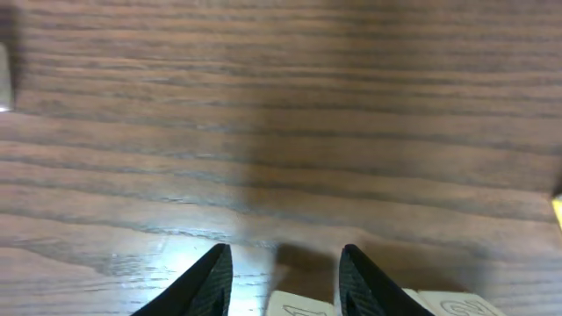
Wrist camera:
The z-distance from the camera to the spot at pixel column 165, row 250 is 0.129m.
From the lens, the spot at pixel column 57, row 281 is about 0.128m away.
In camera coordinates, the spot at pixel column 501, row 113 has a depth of 0.132m.
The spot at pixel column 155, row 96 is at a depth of 0.128m.
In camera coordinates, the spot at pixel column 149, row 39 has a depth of 0.128m.
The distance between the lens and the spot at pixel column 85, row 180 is 0.127m.
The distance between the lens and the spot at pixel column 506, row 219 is 0.133m.
